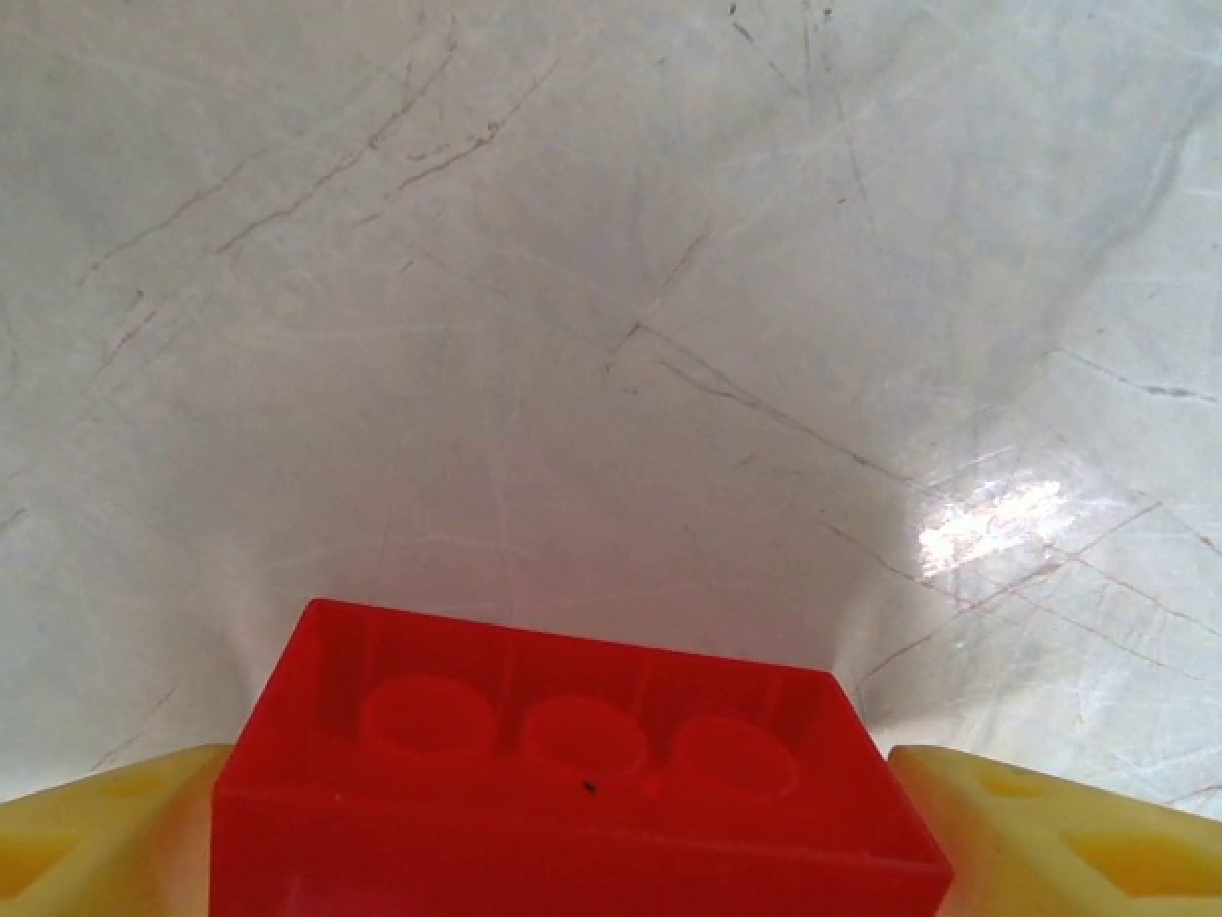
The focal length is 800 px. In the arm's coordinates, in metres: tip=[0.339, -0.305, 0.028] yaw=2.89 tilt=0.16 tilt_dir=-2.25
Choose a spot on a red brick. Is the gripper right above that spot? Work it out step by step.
Red brick: at (575, 810)
Going straight down, the gripper lands at: (569, 789)
Error right in the image ≈ -0.001 m
Error up in the image ≈ 0.013 m (as if seen from straight overhead; perspective puts the point's pixel below the landing spot)
Image right, in the arm's axes = (cos(yaw), sin(yaw)) = (cos(2.89), sin(2.89)) = (-0.969, 0.249)
Image up, in the arm's axes = (-sin(yaw), cos(yaw)) = (-0.249, -0.969)
Move = error right * image right + error up * image up = -0.001 * (-0.969, 0.249) + 0.013 * (-0.249, -0.969) = (-0.002, -0.013) m
Goal = tip + move = (0.339, -0.305) + (-0.002, -0.013) = (0.337, -0.318) m
Distance to move = sqrt((-0.002)^2 + (-0.013)^2) = 0.013 m
Lined up (within 0.02 m)? 0.013 < 0.02, so yes
